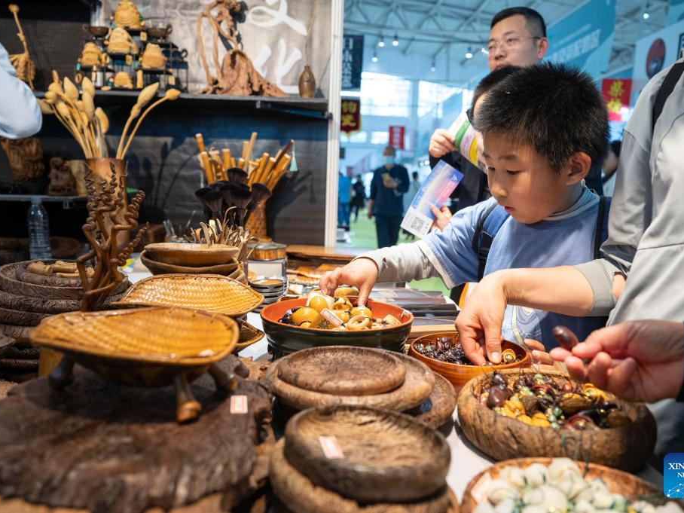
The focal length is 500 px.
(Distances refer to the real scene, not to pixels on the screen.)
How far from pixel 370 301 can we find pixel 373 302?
0.02 meters

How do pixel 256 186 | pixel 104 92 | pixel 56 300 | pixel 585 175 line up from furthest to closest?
pixel 104 92 > pixel 256 186 > pixel 585 175 > pixel 56 300

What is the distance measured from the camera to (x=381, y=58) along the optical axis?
16230 mm

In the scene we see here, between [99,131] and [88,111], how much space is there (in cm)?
14

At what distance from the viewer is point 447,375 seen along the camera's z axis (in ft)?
3.43

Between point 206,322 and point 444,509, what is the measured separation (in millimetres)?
469

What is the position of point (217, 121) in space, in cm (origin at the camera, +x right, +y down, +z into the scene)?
(-85, -92, 343)

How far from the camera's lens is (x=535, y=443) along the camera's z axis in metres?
0.77

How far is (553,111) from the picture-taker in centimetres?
129

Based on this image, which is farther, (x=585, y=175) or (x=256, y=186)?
(x=256, y=186)

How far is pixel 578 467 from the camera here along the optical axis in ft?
2.34

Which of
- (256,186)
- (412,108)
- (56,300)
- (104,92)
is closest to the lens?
(56,300)

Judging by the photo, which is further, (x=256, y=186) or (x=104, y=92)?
(x=104, y=92)

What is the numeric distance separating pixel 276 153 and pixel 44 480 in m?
3.05

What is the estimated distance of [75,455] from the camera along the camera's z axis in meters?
0.60

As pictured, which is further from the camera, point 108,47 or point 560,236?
point 108,47

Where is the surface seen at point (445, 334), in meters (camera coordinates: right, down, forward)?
(0.26, 0.20, 1.26)

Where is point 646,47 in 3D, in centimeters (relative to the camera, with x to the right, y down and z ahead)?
(335, -230, 556)

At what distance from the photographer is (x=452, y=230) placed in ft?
6.00

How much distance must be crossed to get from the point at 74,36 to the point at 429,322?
3050 mm

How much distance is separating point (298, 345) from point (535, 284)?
587 millimetres

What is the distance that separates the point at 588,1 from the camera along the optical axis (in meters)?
6.60

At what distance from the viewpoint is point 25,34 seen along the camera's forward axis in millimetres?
3186
